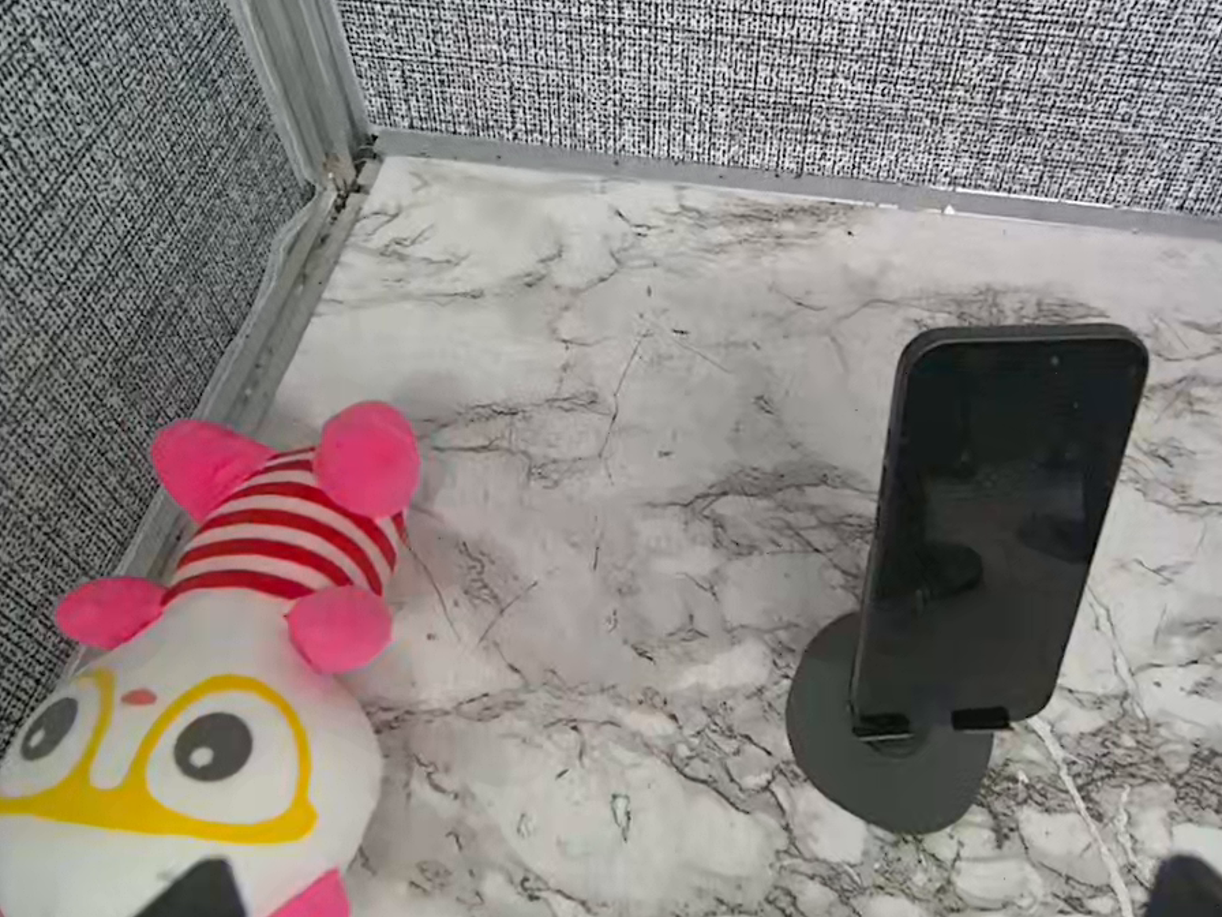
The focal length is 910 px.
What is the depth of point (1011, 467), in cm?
27.2
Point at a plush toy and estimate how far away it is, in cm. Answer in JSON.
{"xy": [197, 752], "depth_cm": 28.8}
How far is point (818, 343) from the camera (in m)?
0.494
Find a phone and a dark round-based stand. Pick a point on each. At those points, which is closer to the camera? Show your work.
Phone: pixel (1015, 405), depth ≈ 26.1 cm
Dark round-based stand: pixel (906, 786), depth ≈ 36.3 cm
Depths: 26.1 < 36.3
Answer: phone
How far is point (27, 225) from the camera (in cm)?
39.4
